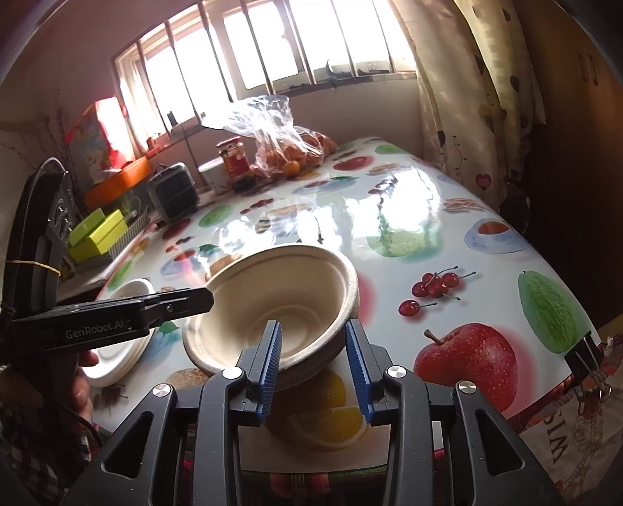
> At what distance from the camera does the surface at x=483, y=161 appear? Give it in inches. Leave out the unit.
16.8
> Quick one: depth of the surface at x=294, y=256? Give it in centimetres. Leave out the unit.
20.7
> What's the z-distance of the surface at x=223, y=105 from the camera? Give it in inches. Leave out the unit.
26.3
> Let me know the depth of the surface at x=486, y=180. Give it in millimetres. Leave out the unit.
441
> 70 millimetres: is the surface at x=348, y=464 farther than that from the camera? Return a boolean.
true
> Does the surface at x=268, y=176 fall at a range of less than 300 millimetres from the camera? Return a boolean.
false
